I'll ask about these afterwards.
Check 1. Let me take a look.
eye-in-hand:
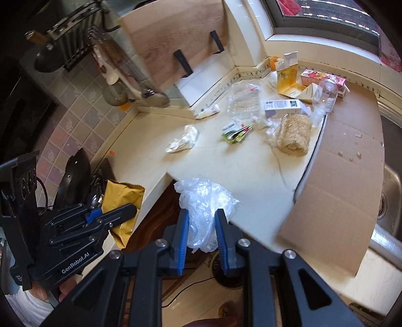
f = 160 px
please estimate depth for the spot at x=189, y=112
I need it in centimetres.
approximately 45.7 cm
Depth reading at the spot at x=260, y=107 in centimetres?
approximately 36.5 cm
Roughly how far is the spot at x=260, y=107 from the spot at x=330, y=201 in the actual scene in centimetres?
approximately 29.2 cm
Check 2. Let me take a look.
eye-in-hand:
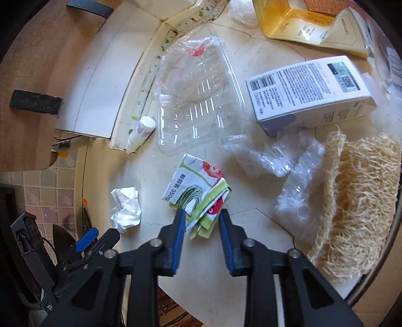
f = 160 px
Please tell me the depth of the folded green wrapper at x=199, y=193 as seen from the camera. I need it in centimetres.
approximately 13.4 cm
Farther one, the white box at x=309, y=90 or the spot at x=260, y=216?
the spot at x=260, y=216
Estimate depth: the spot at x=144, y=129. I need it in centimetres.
approximately 19.4 cm
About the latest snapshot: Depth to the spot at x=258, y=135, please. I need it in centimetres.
approximately 12.0 cm
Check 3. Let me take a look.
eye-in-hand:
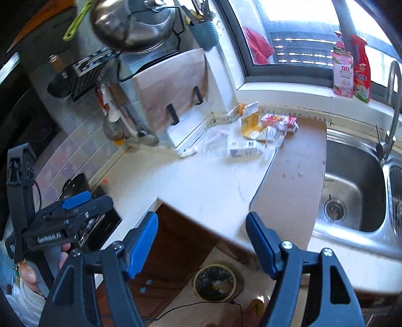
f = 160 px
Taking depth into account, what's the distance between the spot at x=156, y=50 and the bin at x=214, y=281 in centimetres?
approximately 119.0 cm
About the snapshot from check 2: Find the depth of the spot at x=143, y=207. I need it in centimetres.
approximately 21.4 cm
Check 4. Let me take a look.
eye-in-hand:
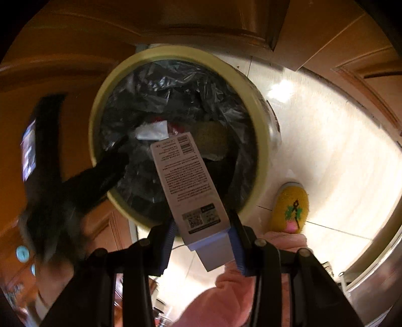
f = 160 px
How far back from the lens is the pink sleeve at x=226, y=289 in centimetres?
approximately 33.0 cm
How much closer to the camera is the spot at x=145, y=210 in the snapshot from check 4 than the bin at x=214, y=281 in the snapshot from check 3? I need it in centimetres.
54.2 cm
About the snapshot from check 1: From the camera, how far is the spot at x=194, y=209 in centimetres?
approximately 12.3 cm
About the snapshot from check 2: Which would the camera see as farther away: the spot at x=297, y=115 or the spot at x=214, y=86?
the spot at x=214, y=86
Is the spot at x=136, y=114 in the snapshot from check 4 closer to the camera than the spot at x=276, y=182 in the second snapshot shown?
no
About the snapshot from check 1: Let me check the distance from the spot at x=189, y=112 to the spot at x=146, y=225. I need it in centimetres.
approximately 39.0 cm
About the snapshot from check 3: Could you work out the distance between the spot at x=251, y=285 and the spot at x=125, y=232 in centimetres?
approximately 84.6 cm
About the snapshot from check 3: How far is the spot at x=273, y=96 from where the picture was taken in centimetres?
approximately 55.0 cm
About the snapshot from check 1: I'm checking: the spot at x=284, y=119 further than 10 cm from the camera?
yes
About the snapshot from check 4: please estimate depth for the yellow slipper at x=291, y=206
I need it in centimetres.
approximately 34.3 cm
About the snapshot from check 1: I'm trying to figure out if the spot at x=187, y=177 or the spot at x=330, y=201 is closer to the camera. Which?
the spot at x=330, y=201
